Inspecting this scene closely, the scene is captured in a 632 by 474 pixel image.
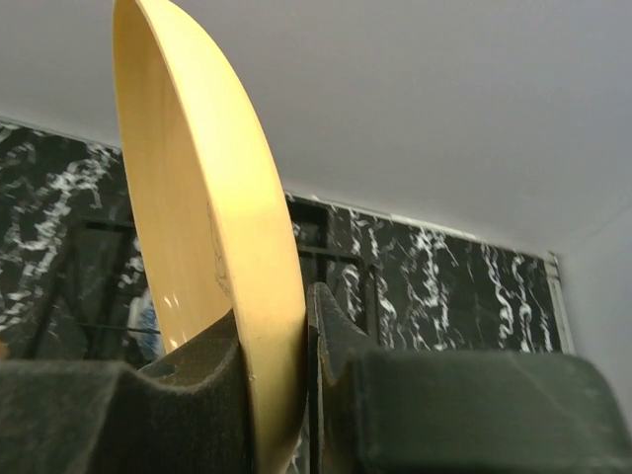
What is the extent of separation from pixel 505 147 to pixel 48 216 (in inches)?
27.31

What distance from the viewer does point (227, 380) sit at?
69mm

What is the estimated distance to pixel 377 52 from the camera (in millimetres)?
557

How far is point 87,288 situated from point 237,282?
1.903 ft

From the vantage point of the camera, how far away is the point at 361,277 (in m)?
0.68

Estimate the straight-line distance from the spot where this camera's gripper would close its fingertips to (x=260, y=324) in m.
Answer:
0.06

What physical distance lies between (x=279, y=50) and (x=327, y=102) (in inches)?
3.93

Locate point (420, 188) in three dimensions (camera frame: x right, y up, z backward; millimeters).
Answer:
(180, 84, -746)

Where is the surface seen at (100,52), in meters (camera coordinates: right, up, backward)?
(-0.304, 0.260, -0.597)

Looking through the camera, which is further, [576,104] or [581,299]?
[581,299]

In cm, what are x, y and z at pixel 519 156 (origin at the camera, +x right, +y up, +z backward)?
(31.7, 12.5, -66.9)

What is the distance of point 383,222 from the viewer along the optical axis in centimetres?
78.0

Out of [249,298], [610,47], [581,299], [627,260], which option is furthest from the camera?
[581,299]

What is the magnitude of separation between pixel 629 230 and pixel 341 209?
484 millimetres

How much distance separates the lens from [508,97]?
590 mm

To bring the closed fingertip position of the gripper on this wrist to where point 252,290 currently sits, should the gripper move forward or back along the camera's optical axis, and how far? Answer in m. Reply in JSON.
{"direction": "back", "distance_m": 0.059}

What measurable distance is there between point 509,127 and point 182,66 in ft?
2.06

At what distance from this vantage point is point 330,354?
8.2 cm

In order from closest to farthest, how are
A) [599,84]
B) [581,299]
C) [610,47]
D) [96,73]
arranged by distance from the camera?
1. [610,47]
2. [599,84]
3. [96,73]
4. [581,299]

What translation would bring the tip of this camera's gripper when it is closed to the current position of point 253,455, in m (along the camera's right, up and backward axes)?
(-0.003, -0.027, 0.059)

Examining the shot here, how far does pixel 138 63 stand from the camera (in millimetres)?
189

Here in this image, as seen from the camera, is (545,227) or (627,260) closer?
(627,260)

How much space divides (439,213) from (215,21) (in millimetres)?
493

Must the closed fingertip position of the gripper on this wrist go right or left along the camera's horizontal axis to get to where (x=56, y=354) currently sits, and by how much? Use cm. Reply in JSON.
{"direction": "left", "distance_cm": 31.6}

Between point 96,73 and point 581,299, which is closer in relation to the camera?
point 96,73

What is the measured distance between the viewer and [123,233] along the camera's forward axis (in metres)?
0.63

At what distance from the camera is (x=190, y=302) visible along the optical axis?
22.8cm
